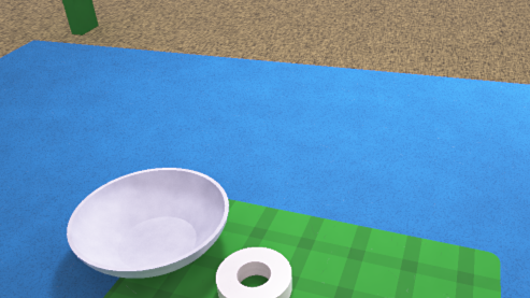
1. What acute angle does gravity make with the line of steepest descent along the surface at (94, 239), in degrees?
45
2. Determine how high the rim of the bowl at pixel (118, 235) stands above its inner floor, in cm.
4
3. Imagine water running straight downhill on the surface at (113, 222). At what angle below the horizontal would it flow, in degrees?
40
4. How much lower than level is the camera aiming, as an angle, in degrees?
33
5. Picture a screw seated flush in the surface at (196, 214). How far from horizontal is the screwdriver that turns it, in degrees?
52
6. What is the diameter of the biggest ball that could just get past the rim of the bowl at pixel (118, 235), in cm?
15
